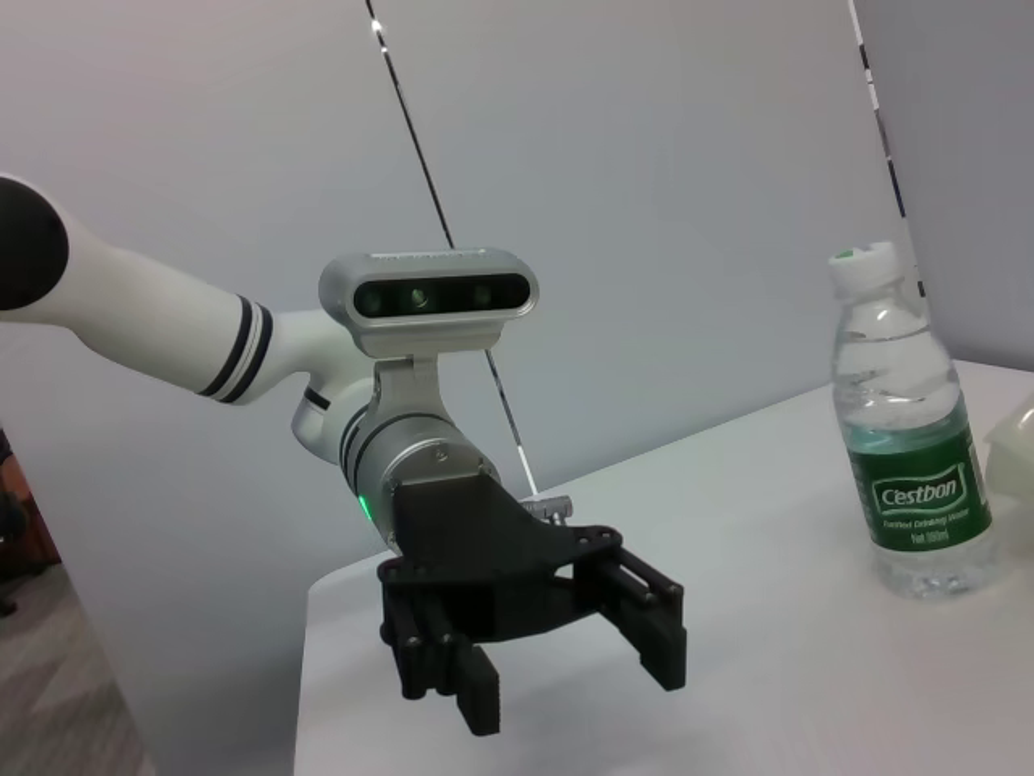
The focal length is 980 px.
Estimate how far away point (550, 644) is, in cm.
58.9
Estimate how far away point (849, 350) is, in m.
0.48
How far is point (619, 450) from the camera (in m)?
0.91
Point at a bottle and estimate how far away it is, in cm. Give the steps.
Location: (899, 404)
Edges: (859, 249), (949, 595)
Size in pixels = √((949 - 859)² + (595 - 249)²) = 358 px
Physical size ≈ 18.0 cm
Depth = focal length × physical size / size in pixels = 980 × 18.0 / 358 = 49.3 cm
